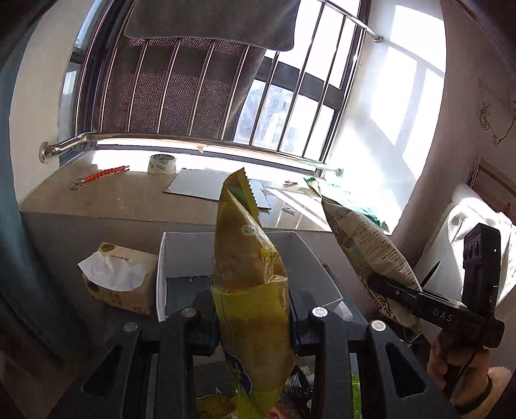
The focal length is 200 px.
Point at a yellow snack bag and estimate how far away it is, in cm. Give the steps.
Pixel: (250, 258)
Edge pixels: (212, 300), (288, 287)
Size in pixels = √((288 − 212)² + (300 − 287)²) = 77 px
Physical size ≈ 3.4 cm
Distance from the camera = focal length × physical size ÷ size in pixels = 200 × 3.4 ÷ 77 = 8.8 cm
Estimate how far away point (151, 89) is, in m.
0.534
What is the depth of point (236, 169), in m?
0.784
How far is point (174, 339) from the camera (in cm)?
5.9
